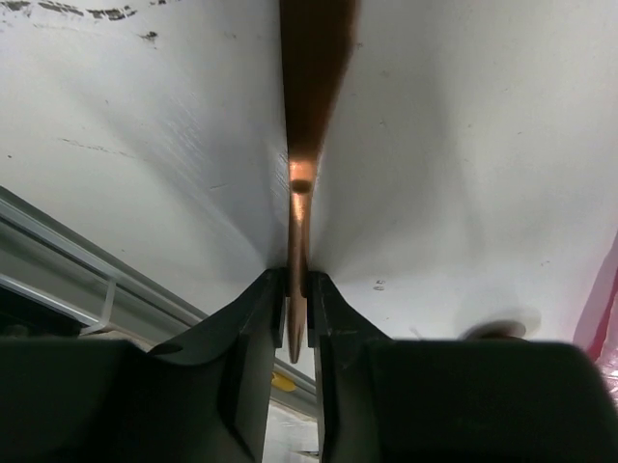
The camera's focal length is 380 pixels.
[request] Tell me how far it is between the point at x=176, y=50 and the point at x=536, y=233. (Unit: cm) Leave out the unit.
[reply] 11.7
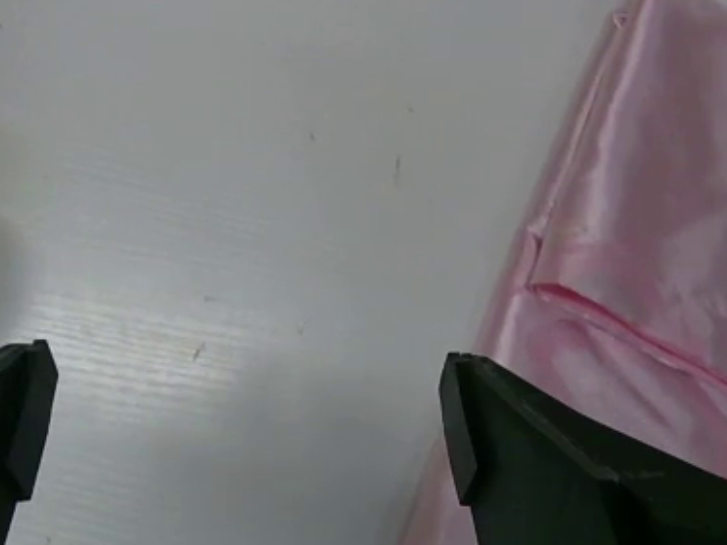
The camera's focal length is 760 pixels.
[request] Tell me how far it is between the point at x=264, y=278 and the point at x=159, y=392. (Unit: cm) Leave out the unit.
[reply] 7.2
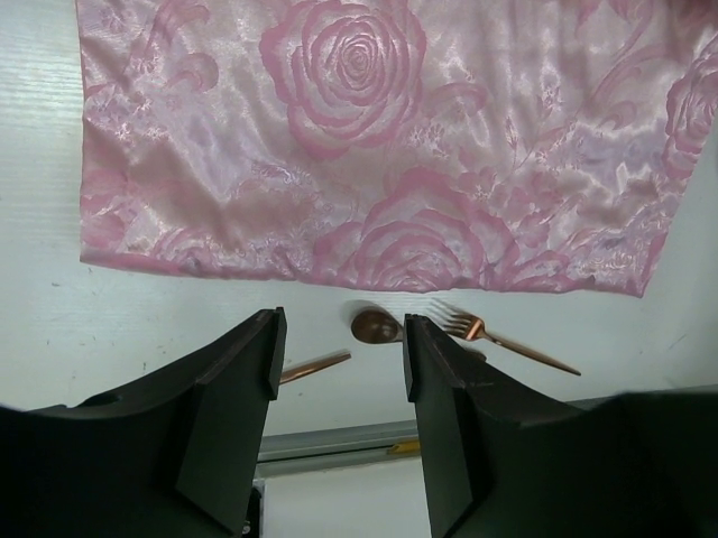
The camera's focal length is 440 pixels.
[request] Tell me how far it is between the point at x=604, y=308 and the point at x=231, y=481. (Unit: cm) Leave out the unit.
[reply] 48.7
